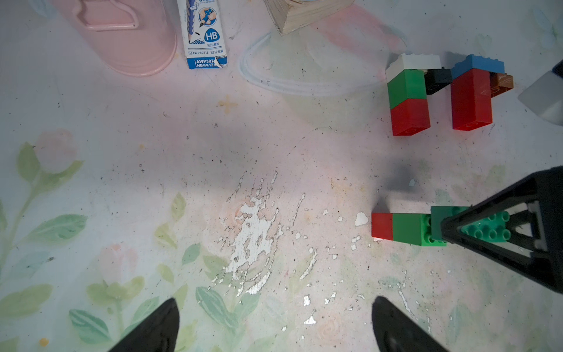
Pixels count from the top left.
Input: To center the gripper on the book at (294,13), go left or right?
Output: right
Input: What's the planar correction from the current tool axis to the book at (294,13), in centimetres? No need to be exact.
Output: 2cm right / 16cm up
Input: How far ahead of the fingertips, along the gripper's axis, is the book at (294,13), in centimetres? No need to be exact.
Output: 25cm
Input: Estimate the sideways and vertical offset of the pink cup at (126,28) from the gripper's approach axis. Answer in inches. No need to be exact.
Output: 5in left / 5in up
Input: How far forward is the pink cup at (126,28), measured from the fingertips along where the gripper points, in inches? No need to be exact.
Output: 6in
